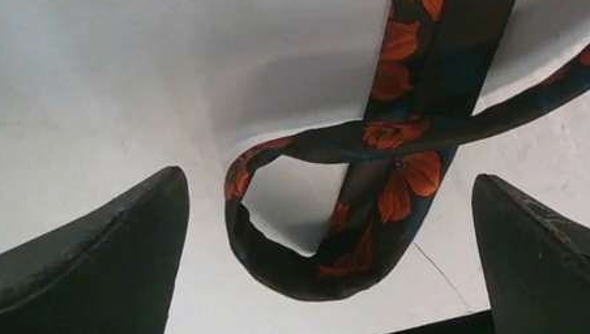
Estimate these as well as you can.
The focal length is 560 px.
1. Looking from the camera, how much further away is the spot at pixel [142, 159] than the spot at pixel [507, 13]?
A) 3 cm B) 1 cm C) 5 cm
C)
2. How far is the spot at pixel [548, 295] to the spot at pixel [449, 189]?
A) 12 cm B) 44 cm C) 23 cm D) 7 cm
A)
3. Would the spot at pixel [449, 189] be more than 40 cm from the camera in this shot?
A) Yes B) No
B)
